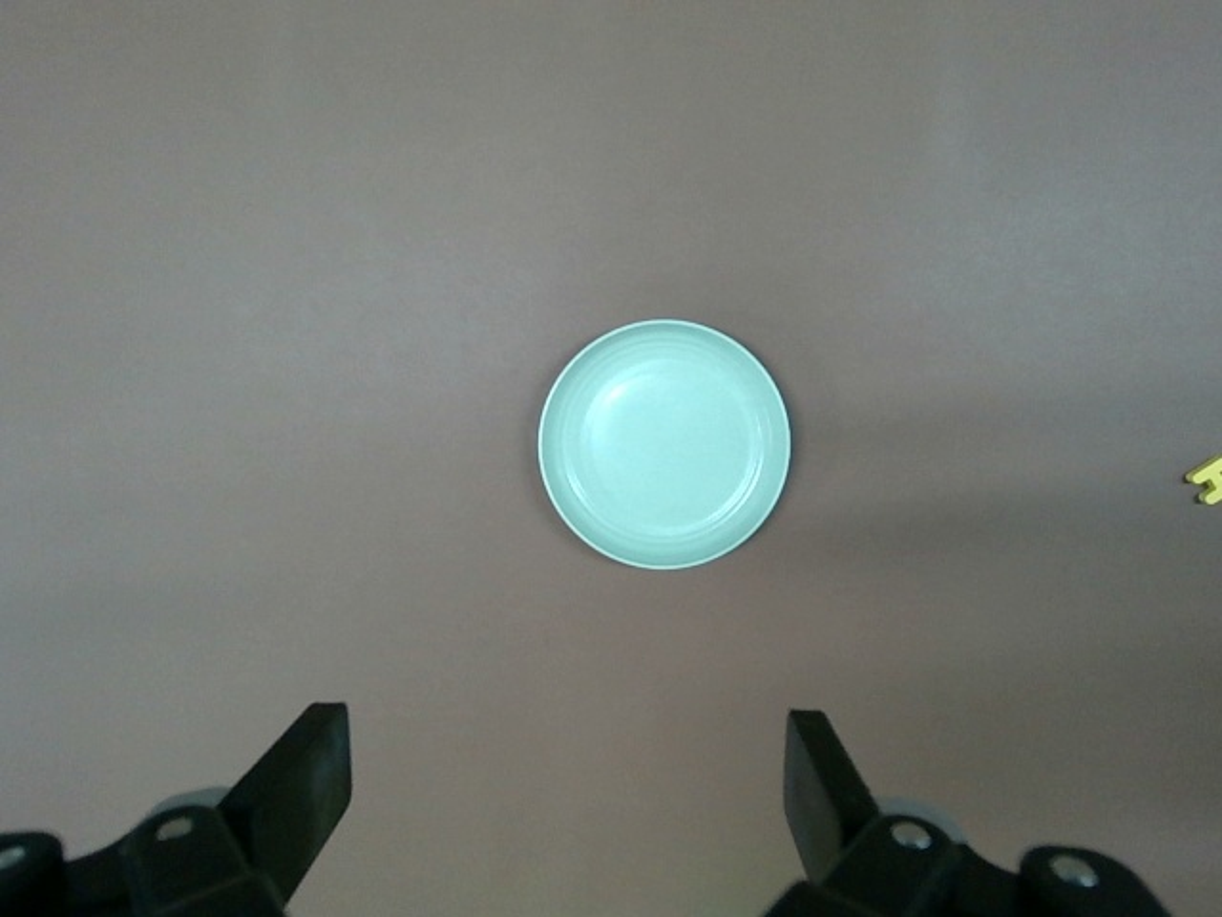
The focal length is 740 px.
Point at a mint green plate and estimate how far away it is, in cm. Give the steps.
Pixel: (665, 444)
Edges: (537, 444), (791, 444)
Apparent size = 791 - 537 = 254 px
Real size: about 20.2 cm
Depth = focal length * real size / apparent size = 740 * 20.2 / 254 = 58.9 cm
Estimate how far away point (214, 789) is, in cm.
67.6
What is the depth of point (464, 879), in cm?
68.3
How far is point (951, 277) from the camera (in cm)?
58.7
